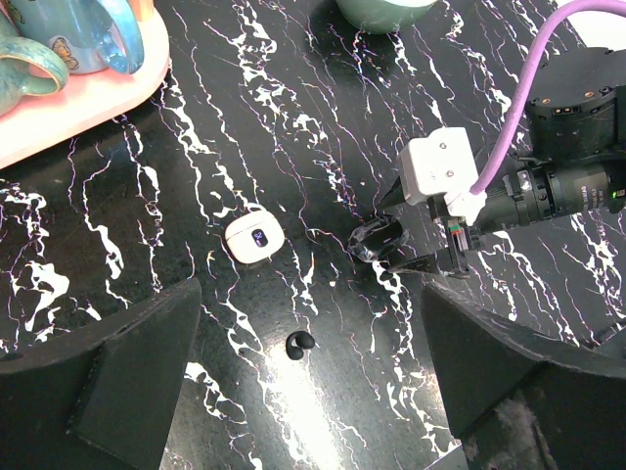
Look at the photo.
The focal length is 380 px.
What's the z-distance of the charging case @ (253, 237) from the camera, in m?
The depth is 0.360m.
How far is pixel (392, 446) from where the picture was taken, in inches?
The camera is 14.0in from pixel (392, 446).
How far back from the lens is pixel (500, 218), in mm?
Looks like 305mm.
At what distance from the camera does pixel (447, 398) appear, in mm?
Close to 119mm.
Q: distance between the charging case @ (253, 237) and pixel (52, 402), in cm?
roughly 29.6cm
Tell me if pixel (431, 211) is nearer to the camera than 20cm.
no
